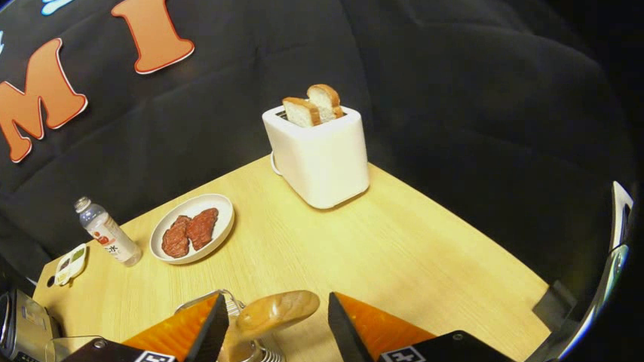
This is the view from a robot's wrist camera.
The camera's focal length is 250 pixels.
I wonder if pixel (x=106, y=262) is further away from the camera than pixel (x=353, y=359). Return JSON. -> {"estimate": true}
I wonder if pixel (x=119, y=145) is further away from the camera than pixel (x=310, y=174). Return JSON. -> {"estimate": true}
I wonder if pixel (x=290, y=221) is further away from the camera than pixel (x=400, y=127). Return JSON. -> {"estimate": false}
